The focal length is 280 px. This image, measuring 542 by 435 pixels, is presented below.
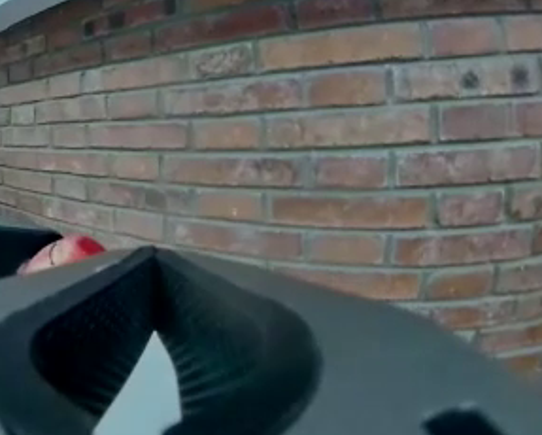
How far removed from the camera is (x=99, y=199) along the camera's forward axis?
0.518 metres

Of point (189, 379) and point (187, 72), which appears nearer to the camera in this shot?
point (189, 379)

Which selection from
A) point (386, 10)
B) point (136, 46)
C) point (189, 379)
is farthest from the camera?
point (136, 46)

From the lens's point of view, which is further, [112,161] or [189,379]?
[112,161]

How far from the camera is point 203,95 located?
41.3 cm

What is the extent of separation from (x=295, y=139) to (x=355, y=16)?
0.196m

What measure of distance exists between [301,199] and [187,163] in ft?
0.623

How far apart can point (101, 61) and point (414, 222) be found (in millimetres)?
598

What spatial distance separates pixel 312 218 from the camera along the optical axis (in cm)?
45.6

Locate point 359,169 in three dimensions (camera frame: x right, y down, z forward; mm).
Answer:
(127, -63, 421)

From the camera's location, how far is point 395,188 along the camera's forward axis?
0.422 meters

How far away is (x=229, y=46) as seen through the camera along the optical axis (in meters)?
0.380

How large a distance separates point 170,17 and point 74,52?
0.240 m

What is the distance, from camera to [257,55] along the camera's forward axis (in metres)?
0.381

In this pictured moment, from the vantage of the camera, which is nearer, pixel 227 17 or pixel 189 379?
pixel 189 379

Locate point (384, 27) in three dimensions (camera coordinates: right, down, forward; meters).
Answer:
(0.174, -0.241, 0.346)

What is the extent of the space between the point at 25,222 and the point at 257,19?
0.750 m

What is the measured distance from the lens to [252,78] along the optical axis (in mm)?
395

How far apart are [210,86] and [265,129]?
111mm

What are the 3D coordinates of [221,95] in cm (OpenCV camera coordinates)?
(-6.9, -18.4, 41.0)

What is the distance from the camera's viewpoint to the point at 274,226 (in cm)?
47.0

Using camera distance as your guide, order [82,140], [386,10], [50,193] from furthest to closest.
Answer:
[50,193]
[82,140]
[386,10]

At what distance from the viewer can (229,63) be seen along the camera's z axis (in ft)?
1.281
